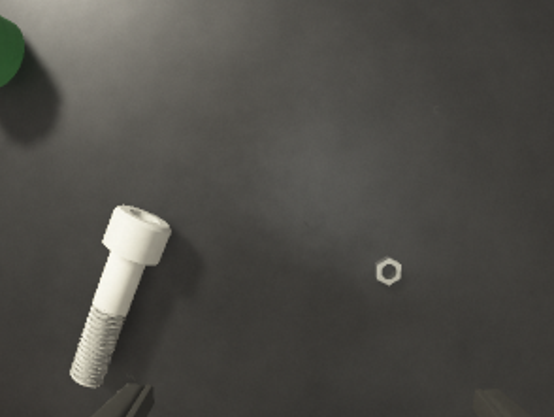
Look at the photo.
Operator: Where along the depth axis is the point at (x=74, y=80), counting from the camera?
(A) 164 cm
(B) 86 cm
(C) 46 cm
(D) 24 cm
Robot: (D)
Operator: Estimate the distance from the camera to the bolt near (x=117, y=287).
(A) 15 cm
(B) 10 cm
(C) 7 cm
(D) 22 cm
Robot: (D)
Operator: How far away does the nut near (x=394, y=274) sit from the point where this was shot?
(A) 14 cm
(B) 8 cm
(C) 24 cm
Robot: (C)
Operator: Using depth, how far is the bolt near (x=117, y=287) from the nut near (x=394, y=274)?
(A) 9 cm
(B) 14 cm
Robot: (B)
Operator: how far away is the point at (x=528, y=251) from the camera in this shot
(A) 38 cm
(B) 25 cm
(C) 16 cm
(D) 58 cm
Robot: (B)
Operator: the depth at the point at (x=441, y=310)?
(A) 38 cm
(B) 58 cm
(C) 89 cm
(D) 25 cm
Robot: (D)
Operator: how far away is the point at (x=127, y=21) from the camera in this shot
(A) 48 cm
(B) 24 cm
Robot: (B)
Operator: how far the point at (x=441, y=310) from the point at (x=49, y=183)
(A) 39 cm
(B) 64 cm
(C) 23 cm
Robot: (C)
